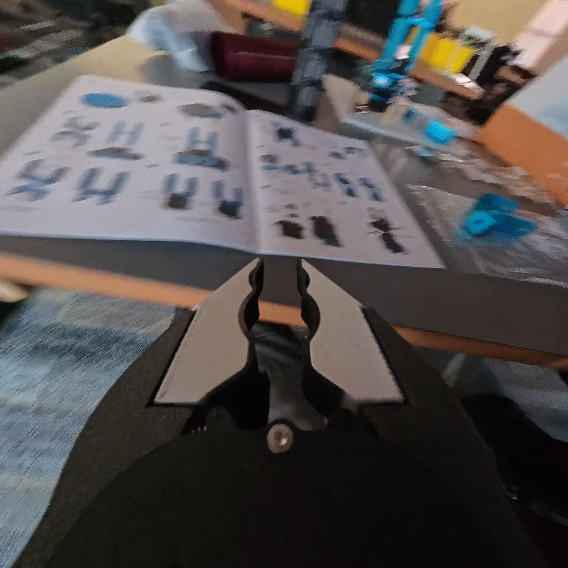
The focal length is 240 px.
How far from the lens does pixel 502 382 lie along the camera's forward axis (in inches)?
15.81

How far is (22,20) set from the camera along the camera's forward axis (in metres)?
2.003

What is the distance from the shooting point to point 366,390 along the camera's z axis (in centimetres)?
6.5

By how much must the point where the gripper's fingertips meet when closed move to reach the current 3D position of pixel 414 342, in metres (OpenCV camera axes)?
(0.122, 0.069, 0.071)

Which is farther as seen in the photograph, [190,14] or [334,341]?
[190,14]

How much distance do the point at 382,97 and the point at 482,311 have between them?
1.339 feet

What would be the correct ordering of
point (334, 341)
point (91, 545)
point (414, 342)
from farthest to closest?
point (414, 342)
point (334, 341)
point (91, 545)

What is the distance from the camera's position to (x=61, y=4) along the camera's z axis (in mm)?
1172

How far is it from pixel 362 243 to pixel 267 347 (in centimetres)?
15.0

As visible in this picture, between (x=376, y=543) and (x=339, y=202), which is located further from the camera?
(x=339, y=202)

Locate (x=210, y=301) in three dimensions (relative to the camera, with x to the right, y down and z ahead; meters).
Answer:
(-0.030, 0.007, 0.098)

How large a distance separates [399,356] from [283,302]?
4.75 inches

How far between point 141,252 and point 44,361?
2.945 ft

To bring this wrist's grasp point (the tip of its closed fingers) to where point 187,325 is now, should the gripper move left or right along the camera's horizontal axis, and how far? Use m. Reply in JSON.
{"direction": "left", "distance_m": 0.035}

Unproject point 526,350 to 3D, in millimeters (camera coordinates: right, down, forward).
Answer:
(236, 65, 232)

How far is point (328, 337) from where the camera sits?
82mm

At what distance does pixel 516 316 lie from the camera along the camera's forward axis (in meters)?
0.252

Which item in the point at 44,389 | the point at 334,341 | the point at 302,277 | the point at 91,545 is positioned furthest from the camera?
the point at 44,389

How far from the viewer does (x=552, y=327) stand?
0.257 meters

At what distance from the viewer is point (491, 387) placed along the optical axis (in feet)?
1.163

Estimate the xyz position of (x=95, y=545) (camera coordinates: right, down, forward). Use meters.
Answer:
(-0.030, 0.042, 0.038)

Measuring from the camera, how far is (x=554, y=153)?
0.497 meters

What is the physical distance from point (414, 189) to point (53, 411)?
1055mm

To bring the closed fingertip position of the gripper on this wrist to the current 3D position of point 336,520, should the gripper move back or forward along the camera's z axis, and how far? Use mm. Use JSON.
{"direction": "back", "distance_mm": 112}

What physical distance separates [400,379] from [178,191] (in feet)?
0.743

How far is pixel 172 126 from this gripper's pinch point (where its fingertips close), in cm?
24.2

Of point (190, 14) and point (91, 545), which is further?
point (190, 14)
